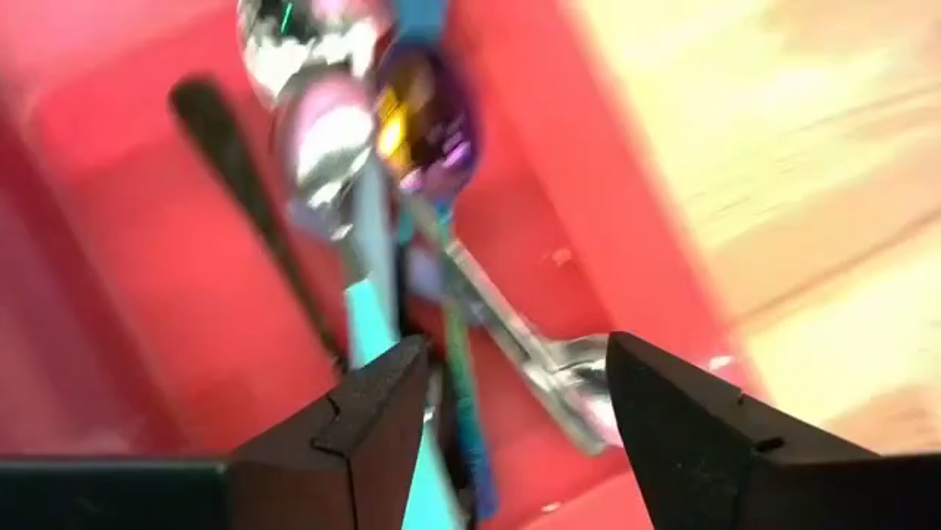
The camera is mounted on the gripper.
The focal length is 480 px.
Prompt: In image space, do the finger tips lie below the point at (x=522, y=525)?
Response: No.

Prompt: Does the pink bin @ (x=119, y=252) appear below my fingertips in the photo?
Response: No.

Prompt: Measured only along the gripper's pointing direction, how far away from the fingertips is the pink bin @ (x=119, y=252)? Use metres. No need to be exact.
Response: 0.07 metres in the pointing direction.

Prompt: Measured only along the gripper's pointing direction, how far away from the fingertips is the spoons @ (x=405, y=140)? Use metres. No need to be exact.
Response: 0.06 metres in the pointing direction.

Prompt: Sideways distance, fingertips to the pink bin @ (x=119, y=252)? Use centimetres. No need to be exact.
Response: Looks like 14 centimetres to the left.

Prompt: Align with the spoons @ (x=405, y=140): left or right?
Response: I'd say left.

